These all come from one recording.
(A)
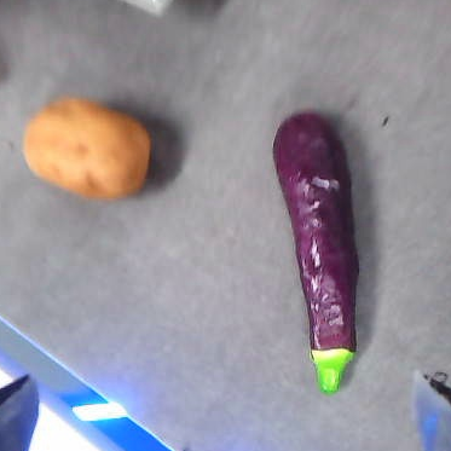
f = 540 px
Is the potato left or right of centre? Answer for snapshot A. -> left
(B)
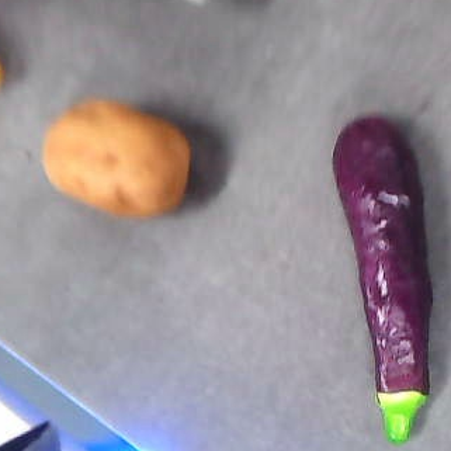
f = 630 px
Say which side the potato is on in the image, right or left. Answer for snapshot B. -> left
